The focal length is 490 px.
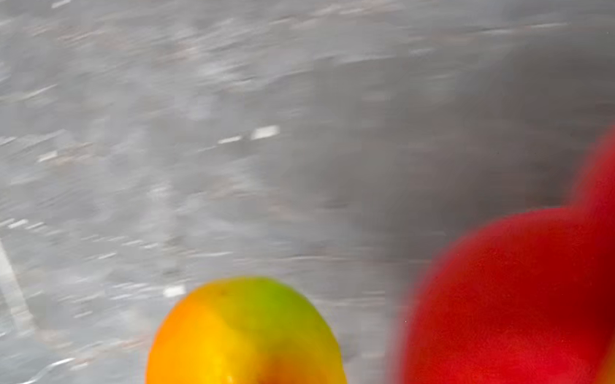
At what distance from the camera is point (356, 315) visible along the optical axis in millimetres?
205

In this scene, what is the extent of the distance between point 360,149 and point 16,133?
173mm

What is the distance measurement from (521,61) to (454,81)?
2.7 centimetres

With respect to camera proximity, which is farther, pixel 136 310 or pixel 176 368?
pixel 136 310

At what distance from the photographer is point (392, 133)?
215mm

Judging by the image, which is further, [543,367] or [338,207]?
[338,207]

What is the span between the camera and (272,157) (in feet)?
0.720

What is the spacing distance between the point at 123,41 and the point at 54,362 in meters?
0.149

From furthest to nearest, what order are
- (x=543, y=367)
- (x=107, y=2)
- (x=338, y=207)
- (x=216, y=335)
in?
(x=107, y=2), (x=338, y=207), (x=543, y=367), (x=216, y=335)

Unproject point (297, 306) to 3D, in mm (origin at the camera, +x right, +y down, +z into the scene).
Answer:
(-2, 18, 84)

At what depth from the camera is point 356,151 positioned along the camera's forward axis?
0.708 feet

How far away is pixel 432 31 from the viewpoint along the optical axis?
0.724ft

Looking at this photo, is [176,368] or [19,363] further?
[19,363]

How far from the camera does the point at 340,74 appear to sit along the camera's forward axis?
222mm

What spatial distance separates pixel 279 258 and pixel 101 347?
8.9 cm

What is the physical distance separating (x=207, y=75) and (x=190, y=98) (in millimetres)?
13

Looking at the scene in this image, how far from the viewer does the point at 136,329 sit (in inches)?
8.42

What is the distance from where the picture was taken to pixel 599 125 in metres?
0.208

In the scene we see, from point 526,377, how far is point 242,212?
11.9 centimetres

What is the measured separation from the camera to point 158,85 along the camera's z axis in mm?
231

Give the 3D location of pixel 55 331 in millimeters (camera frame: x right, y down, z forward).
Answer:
(-118, 61, 218)

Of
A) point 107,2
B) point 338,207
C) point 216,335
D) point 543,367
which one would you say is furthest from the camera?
point 107,2

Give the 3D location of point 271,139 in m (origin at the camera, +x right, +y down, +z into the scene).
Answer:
(-0.018, -0.022, 0.221)
